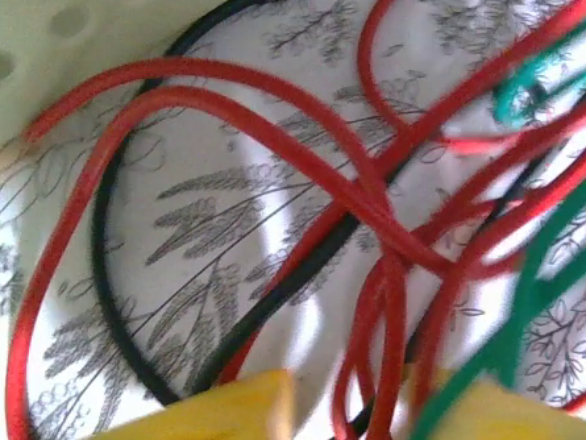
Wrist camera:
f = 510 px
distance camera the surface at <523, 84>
approx. 11.4 cm
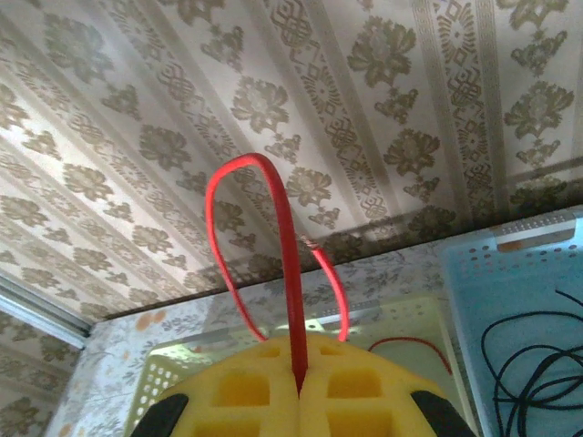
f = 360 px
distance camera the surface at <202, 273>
approx. 64.7 cm
